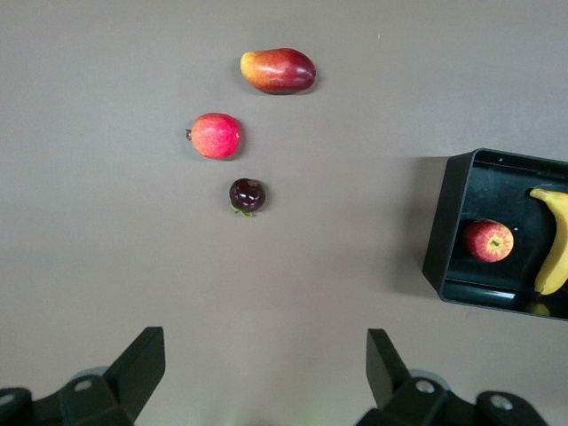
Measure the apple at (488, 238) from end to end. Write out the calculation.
Physical size ≈ 6.9 cm
Opposite edges: (488, 220), (488, 262)
Size in the image = 262 - 220 = 42 px
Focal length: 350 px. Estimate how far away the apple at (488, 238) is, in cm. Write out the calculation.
Distance = focal length * physical size / size in the image = 350 * 6.9 / 42 = 57.5 cm
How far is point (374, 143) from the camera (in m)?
0.603
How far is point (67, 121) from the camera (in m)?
0.607
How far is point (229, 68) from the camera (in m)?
0.588
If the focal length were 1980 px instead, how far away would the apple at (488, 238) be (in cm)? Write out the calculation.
Distance = focal length * physical size / size in the image = 1980 * 6.9 / 42 = 325.3 cm
